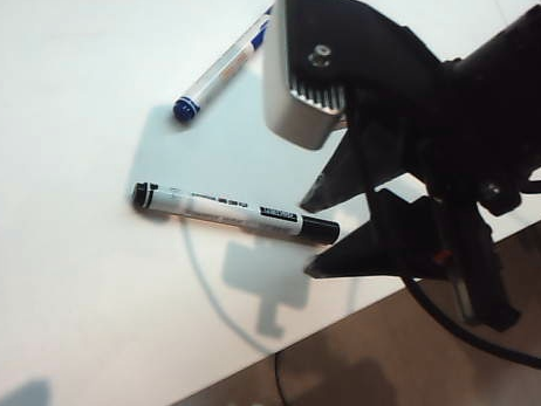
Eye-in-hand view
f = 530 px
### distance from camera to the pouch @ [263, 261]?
not visible

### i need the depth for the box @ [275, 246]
not in the image

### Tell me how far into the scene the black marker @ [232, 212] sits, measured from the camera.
34.9 centimeters

